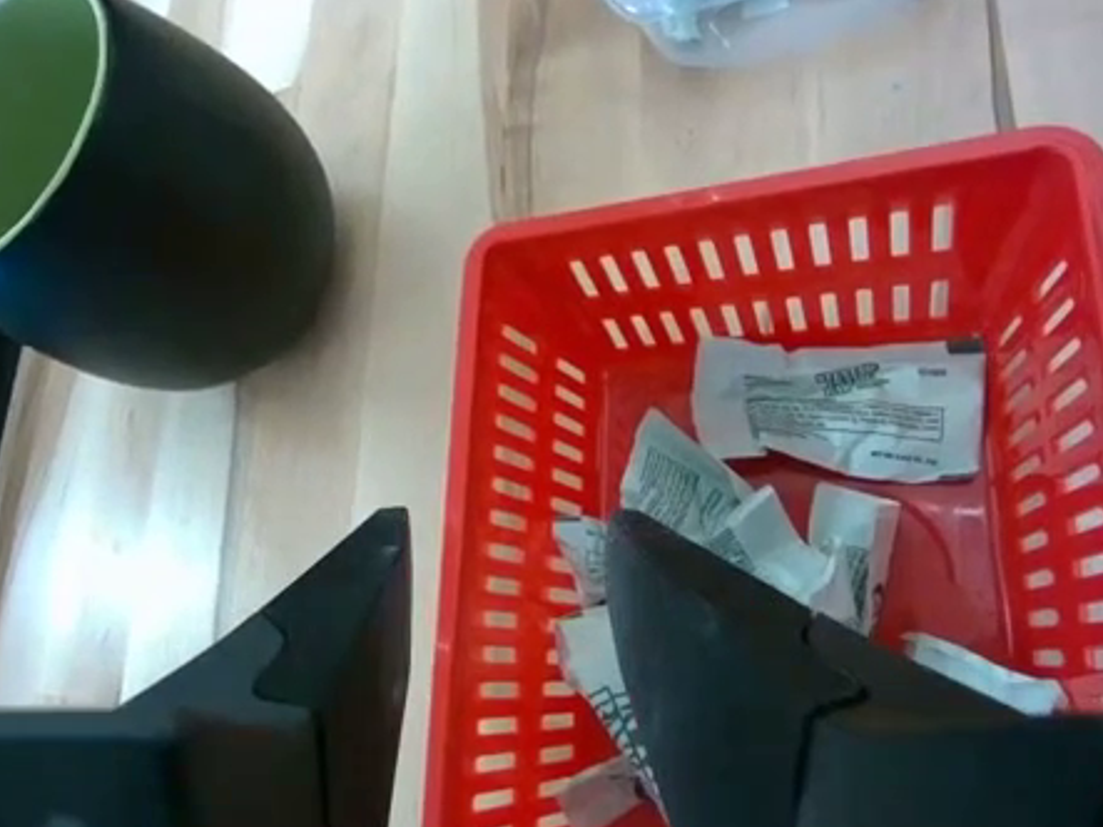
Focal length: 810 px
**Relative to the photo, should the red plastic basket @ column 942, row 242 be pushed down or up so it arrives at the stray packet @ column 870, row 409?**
down

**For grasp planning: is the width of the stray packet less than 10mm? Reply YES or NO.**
NO

